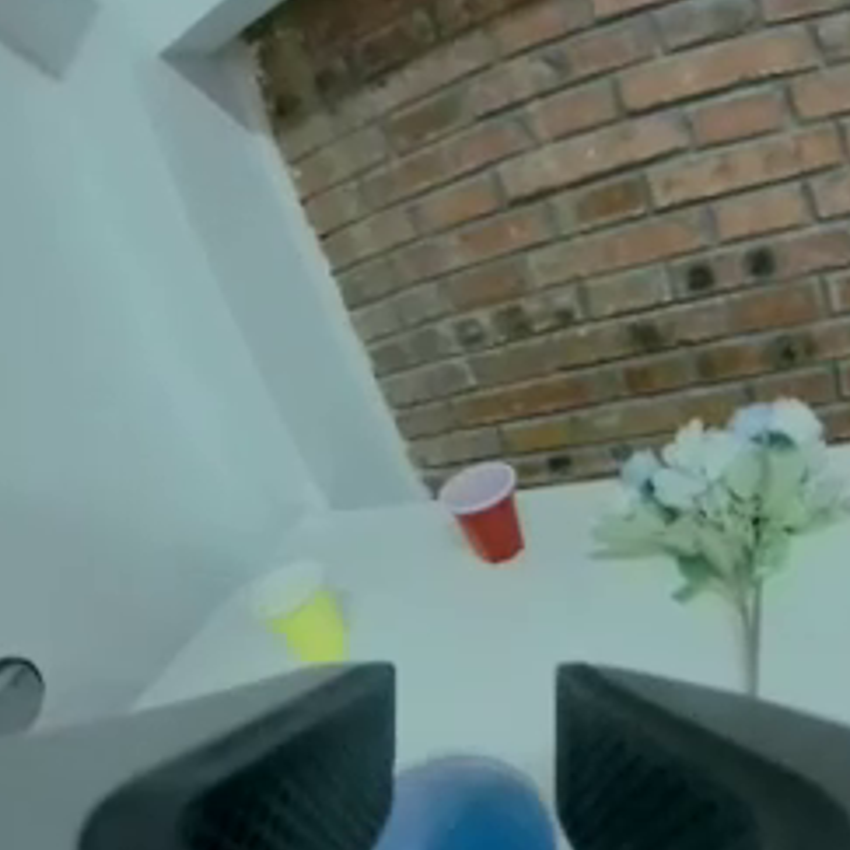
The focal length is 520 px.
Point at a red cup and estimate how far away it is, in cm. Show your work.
Pixel: (480, 494)
Edge pixels: (465, 469), (519, 550)
Apparent size = √((519 − 465)² + (550 − 469)²) = 97 px
True size ≈ 9.3 cm
Distance = focal length × true size ÷ apparent size = 520 × 9.3 ÷ 97 = 49.9 cm
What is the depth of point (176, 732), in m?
0.065
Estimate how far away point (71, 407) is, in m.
0.544
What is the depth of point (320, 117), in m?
0.679
